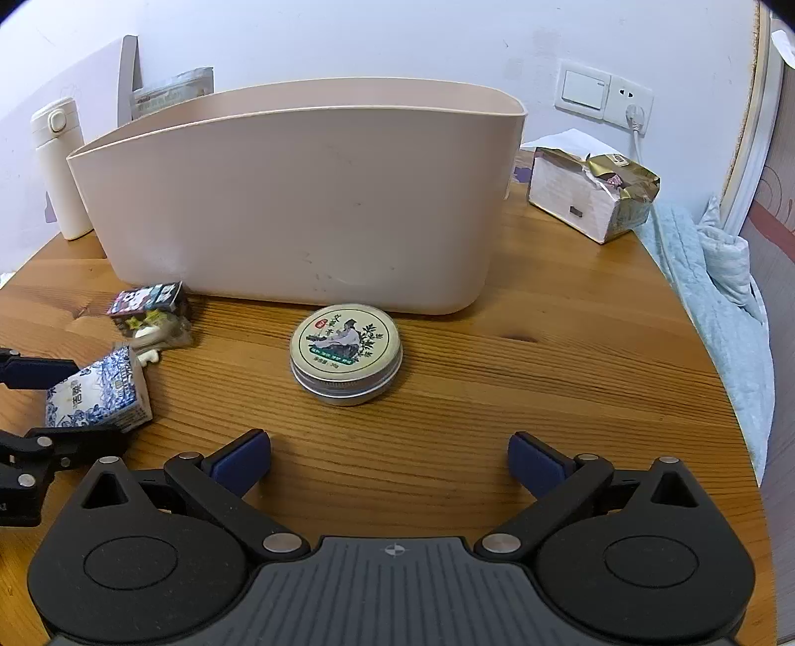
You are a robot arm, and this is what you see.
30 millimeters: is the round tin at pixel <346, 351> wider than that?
yes
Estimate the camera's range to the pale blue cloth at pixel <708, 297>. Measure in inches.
Its depth is about 12.3 inches.
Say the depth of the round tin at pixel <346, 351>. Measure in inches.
The depth is 6.6 inches.
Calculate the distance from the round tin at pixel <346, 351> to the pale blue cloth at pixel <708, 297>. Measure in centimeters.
Around 41.8 centimeters, point to point.
